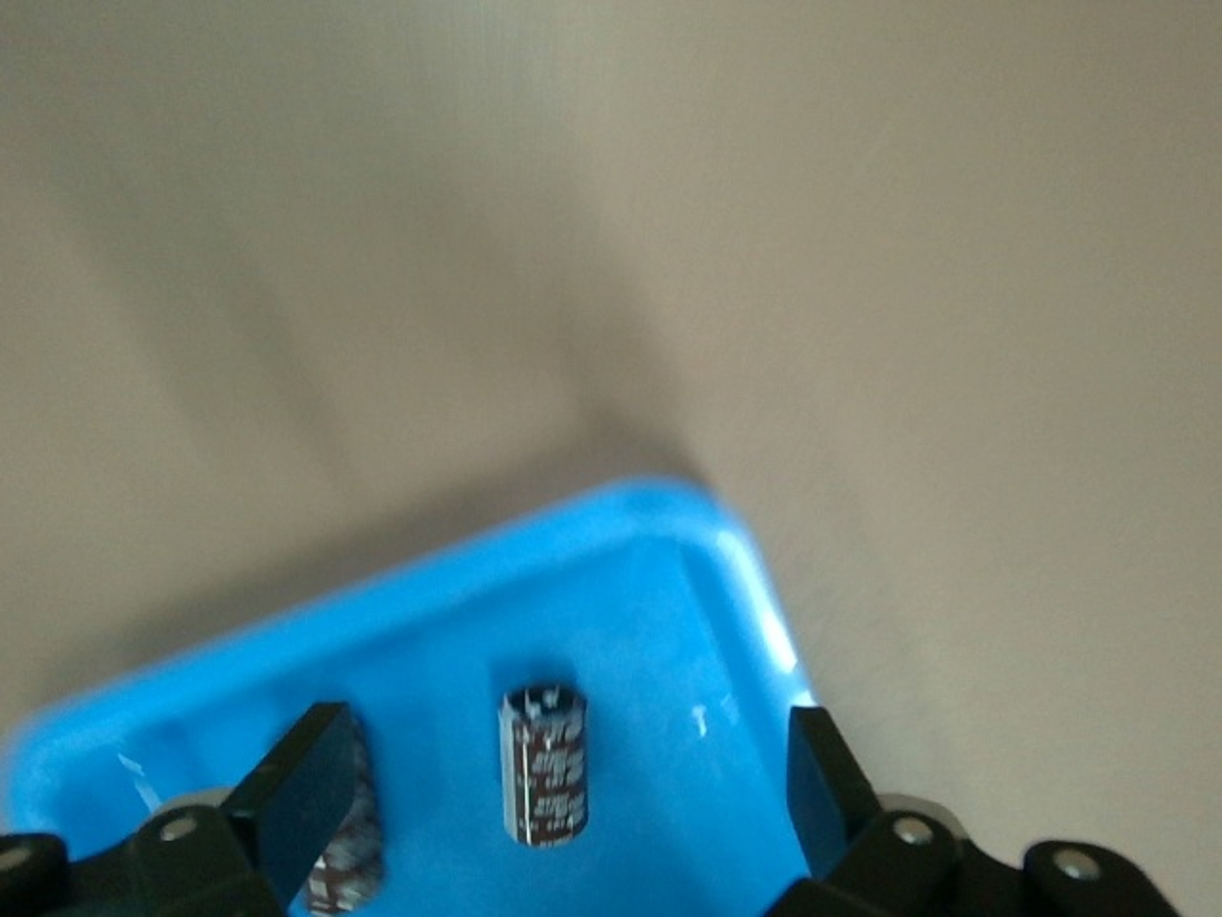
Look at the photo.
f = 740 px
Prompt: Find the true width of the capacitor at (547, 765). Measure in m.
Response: My estimate is 0.029 meters.

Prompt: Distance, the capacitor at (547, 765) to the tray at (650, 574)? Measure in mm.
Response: They're about 73 millimeters apart.

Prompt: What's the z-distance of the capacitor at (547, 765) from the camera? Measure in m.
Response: About 0.247 meters.

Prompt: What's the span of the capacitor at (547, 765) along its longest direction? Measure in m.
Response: Around 0.055 meters, longest side.

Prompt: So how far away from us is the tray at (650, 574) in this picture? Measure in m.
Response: Its depth is about 0.261 meters.

